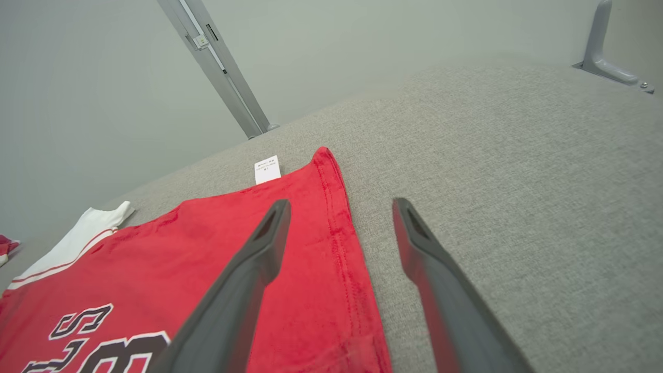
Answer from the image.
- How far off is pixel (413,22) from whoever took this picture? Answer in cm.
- ~56.3 centimeters
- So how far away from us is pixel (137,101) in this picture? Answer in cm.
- ~55.0 centimeters
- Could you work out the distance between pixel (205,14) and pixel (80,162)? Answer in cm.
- ~47.1 centimeters
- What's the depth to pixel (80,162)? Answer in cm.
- ~59.8 centimeters
